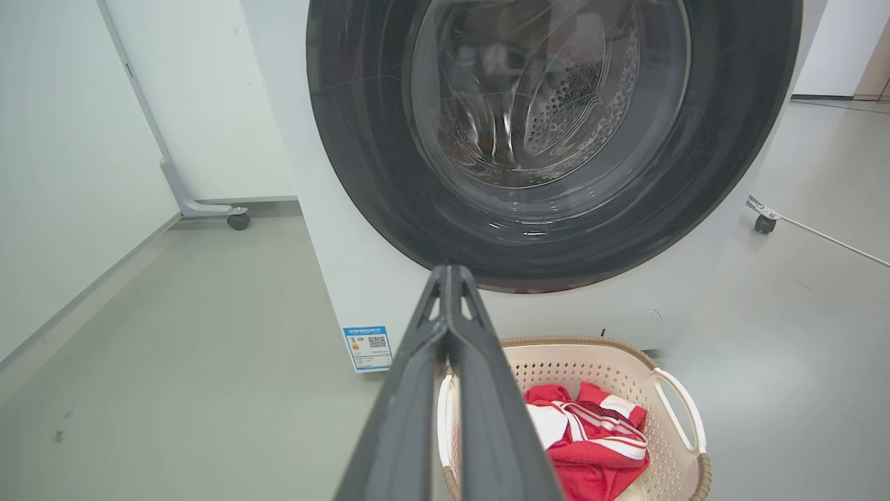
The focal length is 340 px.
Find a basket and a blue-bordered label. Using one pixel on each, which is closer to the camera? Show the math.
Basket: at (564, 360), depth: about 52.4 cm
Blue-bordered label: at (366, 338), depth: about 58.4 cm
Compare the depths: 52.4 < 58.4
Answer: basket
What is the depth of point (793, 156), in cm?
154.9
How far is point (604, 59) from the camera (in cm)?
37.5
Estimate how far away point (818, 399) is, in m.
0.587
